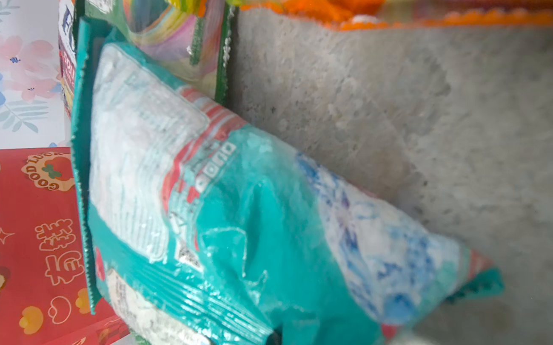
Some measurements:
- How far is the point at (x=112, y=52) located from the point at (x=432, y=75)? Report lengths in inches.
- They're about 4.6 in apart.
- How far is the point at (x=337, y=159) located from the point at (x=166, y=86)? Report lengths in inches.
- They're about 2.6 in apart.
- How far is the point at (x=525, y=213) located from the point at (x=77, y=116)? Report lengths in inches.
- They're about 6.1 in apart.
